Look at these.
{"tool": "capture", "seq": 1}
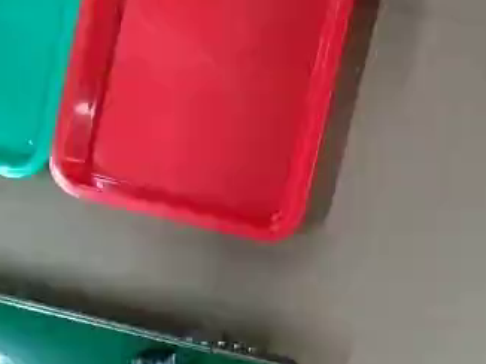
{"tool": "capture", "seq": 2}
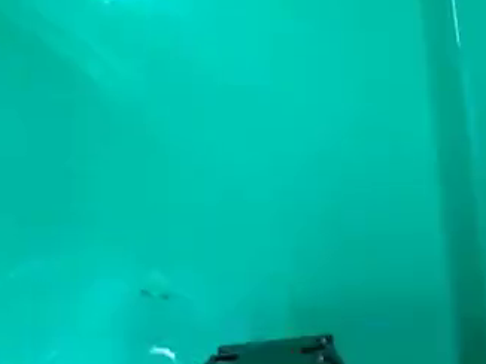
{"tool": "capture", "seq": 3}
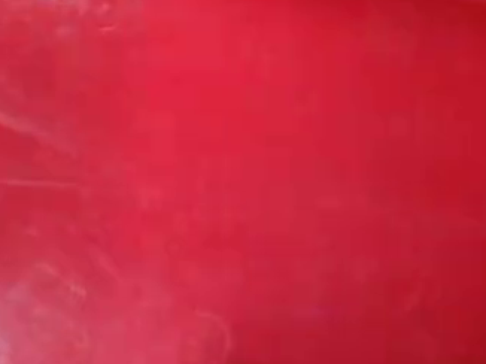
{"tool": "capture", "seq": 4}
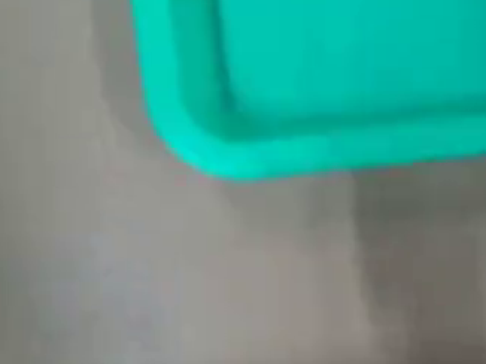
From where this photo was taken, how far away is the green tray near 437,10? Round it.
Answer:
It's about 24 cm away.
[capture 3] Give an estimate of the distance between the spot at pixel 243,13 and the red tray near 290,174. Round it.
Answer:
Somewhere around 5 cm.
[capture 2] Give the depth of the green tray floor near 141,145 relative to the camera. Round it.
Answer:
Close to 21 cm.
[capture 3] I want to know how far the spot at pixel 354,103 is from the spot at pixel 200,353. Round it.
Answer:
Around 9 cm, point to point.
